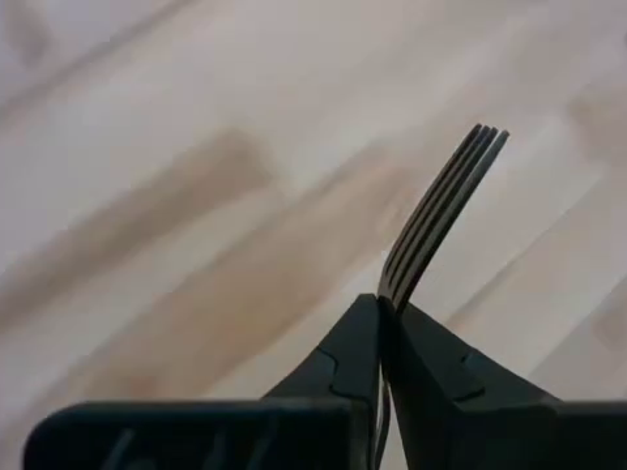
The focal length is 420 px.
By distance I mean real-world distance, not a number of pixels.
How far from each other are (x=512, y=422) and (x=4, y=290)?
0.19m

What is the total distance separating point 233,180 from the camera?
0.612 ft

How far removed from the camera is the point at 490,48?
0.682ft

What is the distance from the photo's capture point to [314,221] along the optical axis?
18.9 cm

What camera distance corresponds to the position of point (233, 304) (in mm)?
182

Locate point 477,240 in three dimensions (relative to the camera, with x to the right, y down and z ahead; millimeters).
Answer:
(79, 3, 198)

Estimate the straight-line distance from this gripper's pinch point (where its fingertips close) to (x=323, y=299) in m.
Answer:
0.08

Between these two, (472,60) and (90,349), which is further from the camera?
(472,60)

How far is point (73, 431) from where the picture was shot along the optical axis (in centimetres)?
3.6

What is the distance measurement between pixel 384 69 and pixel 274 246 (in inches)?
3.88

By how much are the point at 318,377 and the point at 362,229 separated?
0.13 m

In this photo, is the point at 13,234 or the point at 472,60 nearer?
the point at 13,234

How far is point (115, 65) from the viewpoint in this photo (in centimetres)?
18.4

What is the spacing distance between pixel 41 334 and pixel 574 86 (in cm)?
27.3

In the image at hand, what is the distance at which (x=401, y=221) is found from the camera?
0.637 feet

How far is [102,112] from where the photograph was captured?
18.2 centimetres

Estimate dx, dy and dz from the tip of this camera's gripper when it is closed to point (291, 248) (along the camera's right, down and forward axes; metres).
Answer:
(-0.027, -0.014, 0.079)

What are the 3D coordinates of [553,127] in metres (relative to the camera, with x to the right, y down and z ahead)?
(0.123, -0.055, 0.209)

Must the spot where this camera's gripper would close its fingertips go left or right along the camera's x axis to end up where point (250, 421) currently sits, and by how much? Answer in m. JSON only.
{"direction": "left", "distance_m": 0.023}

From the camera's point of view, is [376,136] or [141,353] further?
[376,136]

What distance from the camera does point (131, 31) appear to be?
0.612 ft

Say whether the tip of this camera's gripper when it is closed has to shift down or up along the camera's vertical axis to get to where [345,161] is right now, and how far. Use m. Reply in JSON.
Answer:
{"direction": "up", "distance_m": 0.054}

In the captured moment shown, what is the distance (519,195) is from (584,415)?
0.19 metres

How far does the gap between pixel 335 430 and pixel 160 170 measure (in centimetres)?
16.8

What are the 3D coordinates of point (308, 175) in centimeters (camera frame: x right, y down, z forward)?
(-0.2, -2.7, 19.1)
